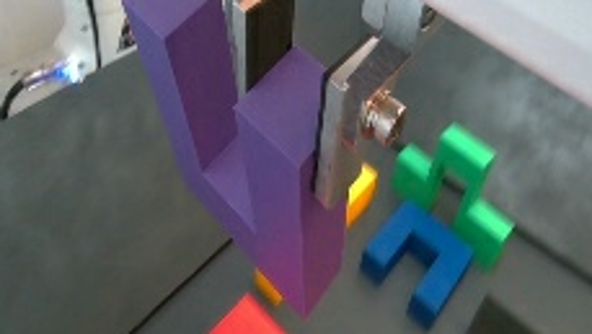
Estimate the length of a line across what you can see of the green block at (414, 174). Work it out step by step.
Real span ≈ 6.1 cm
Edge pixels: (396, 165), (438, 186)
Span in pixels = √((438 - 396)² + (186 - 165)²) = 47 px
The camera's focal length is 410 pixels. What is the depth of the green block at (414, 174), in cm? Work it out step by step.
Distance from the camera = focal length · real span / span in pixels = 410 · 6.1 / 47 = 53.2 cm
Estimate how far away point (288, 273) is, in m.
0.184
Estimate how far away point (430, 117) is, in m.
0.629
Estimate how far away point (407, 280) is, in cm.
51.1
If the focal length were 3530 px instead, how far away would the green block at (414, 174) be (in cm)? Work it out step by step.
Distance from the camera = focal length · real span / span in pixels = 3530 · 6.1 / 47 = 458.1 cm
